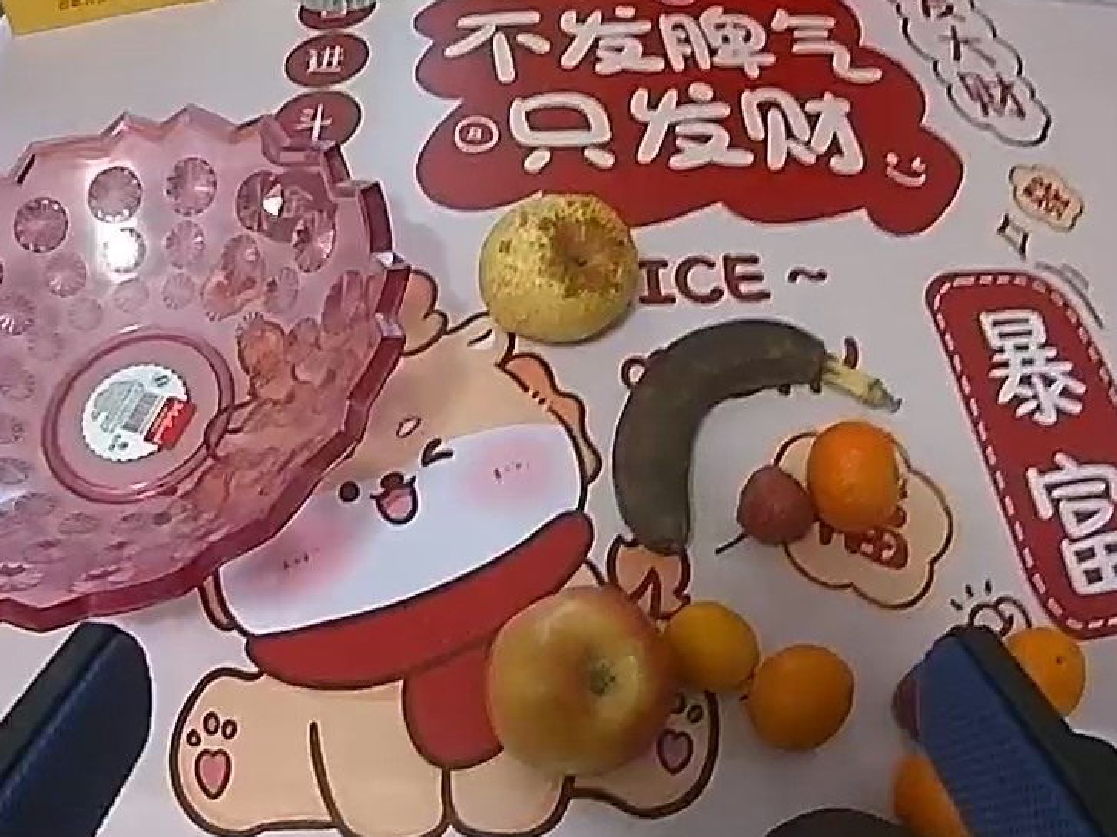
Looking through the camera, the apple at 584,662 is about 299 mm away.
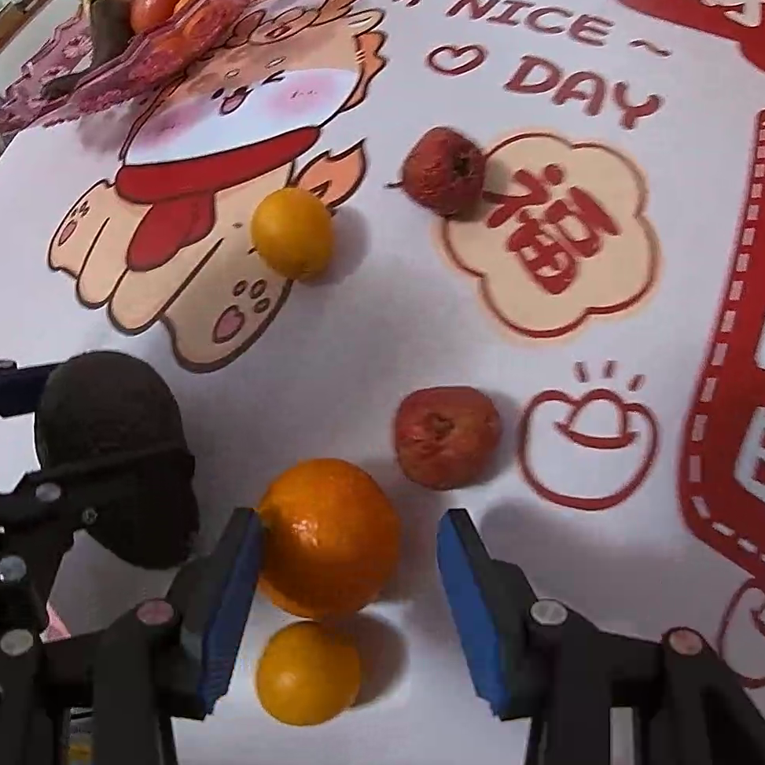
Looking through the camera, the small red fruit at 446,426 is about 125 mm away.
